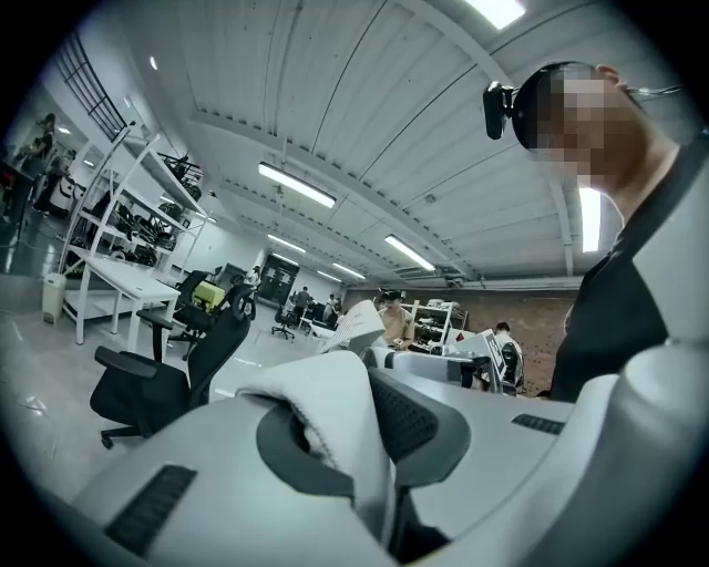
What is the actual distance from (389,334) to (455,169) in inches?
77.22

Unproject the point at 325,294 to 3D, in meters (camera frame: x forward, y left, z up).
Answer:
(5.074, 1.000, -0.256)

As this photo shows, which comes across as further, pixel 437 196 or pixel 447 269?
pixel 447 269

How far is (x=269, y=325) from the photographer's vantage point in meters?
4.691

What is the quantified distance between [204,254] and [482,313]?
25.506 ft

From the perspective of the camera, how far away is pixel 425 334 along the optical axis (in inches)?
143.94

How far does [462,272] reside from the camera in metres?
3.165

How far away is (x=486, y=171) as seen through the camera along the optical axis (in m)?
1.277

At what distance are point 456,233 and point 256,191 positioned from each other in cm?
420.0

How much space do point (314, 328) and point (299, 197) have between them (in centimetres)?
255.6

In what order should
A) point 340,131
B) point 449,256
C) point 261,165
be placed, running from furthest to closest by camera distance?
point 449,256
point 261,165
point 340,131

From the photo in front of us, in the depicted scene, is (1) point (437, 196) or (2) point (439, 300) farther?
(2) point (439, 300)

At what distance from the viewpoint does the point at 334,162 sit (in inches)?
76.81

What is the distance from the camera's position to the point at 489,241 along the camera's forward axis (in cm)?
226.8

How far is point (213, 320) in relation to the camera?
1.626 m

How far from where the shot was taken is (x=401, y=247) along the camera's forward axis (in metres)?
2.828

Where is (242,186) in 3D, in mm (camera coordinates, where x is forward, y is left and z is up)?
(3100, 2695, 2319)

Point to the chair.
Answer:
[166,374]
